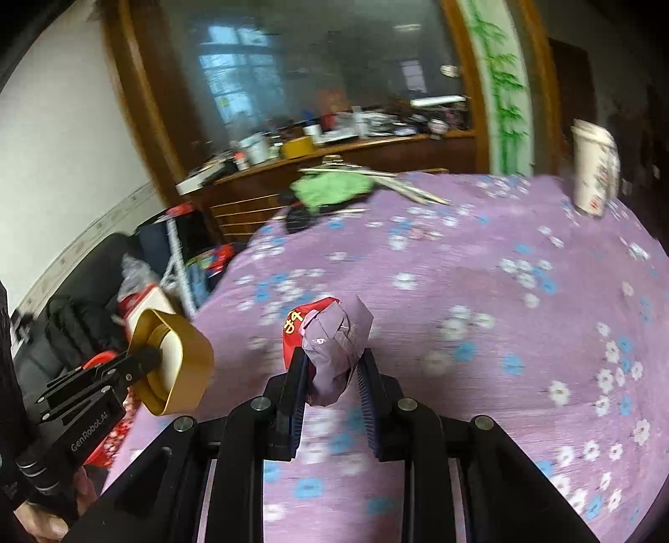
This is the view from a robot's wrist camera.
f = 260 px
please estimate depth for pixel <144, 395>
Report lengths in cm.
14 centimetres.
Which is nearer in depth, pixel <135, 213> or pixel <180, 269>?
Pixel <180, 269>.
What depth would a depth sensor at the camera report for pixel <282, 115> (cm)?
80 centimetres.
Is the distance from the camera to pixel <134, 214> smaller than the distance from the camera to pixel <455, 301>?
Nope.
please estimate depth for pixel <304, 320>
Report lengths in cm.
13 centimetres.
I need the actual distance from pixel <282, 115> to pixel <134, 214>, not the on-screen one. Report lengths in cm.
107 centimetres.
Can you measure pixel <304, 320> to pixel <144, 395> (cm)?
14 centimetres.
